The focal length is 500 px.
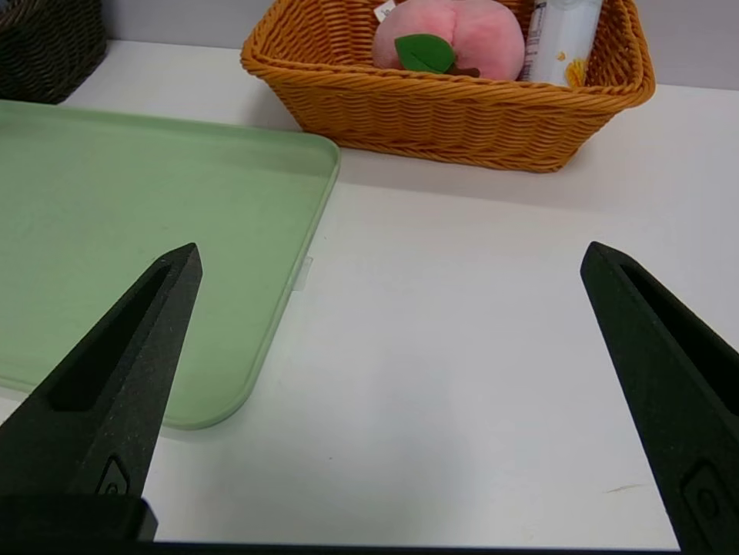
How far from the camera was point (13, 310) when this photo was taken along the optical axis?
315mm

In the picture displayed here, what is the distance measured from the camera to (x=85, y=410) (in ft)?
0.266

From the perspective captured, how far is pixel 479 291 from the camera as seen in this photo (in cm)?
33.4

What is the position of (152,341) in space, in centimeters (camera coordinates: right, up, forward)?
(-4.2, -1.2, 9.5)

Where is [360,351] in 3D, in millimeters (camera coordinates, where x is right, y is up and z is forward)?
(-6, -44, 301)

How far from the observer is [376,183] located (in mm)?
407

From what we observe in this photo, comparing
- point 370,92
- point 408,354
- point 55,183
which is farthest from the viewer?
point 55,183

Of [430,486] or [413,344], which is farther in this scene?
[413,344]

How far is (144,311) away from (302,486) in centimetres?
17.7

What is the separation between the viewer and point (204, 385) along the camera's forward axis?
281 millimetres

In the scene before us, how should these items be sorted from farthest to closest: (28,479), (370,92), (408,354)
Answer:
1. (370,92)
2. (408,354)
3. (28,479)

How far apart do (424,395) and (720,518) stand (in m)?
0.207

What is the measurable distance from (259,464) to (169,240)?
18.5cm

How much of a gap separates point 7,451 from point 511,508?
22.8 cm

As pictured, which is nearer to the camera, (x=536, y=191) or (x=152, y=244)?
(x=152, y=244)

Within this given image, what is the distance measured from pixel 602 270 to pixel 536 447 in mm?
170

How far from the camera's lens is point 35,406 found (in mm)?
74

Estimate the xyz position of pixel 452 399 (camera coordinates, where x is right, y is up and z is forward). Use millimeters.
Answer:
(46, -68, 281)

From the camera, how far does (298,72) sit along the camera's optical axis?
350 mm

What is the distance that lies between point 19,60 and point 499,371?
1.566 ft

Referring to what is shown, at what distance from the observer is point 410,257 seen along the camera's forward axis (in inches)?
13.91

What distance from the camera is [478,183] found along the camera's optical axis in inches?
16.07

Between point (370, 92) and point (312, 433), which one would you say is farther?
point (370, 92)
